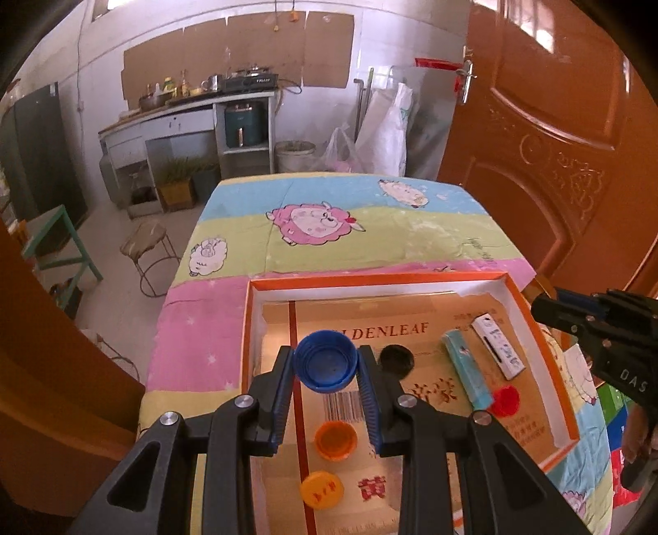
Q1. Nearer to camera: point column 436, row 151, or point column 112, row 306? Reply in plain English.
A1. Point column 112, row 306.

Q2. How far does the camera sit from point column 433, row 359? Roughly is fine. Reply in plain English.
A2. Roughly 8 inches.

Q3. Camera distance of point column 304, row 348? Roughly is fine. Reply in plain English.
A3. 5 inches.

Q4. Point column 201, row 278 or point column 295, row 426: which one is nearer the camera? Reply in plain English.
A4. Should be point column 295, row 426.

Q5. What depth would a depth sensor at the camera report for point column 226, row 254? Roughly is fine. Reply in plain English.
A5. Depth: 12 inches.

Q6. Now find how far point column 201, row 278 is from point column 112, row 306. Roughly is fine. Reply in plain English.
A6. Estimated: 47 inches.

